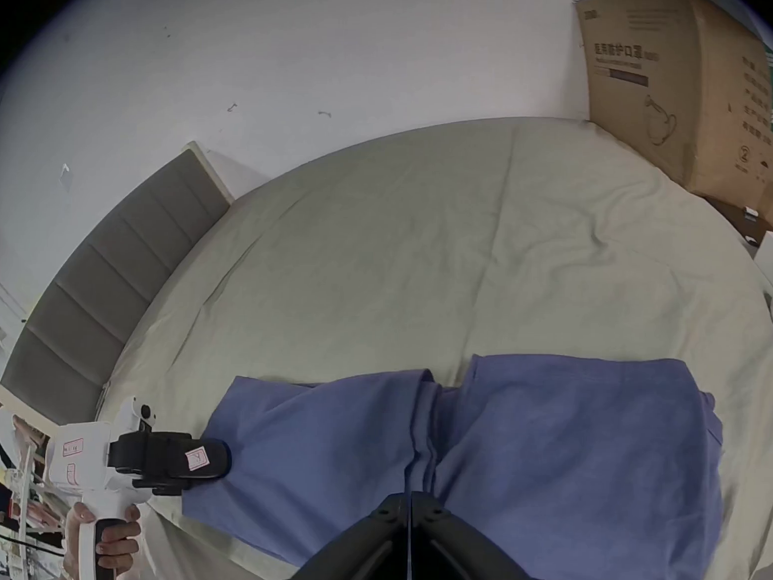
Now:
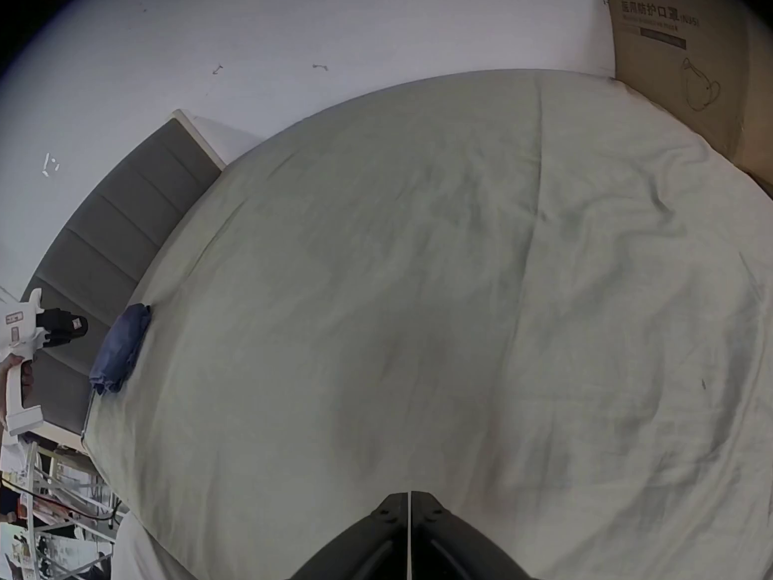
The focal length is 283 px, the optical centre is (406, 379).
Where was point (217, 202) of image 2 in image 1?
[230, 236]
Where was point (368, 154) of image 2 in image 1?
[364, 205]
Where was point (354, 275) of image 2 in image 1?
[352, 307]
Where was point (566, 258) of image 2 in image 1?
[507, 290]
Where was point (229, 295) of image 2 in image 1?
[249, 319]
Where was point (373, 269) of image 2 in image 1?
[366, 302]
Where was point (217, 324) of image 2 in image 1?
[238, 342]
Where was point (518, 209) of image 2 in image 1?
[476, 254]
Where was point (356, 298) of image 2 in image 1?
[353, 323]
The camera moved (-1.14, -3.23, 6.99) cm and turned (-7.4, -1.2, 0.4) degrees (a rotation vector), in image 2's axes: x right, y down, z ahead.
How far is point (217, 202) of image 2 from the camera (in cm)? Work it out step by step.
Match in image 1: (230, 236)
Lens distortion: too large to triangulate
Depth ≈ 51.3 cm
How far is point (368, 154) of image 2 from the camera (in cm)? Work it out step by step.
Match in image 1: (364, 205)
Lens distortion: too large to triangulate
Depth ≈ 32.2 cm
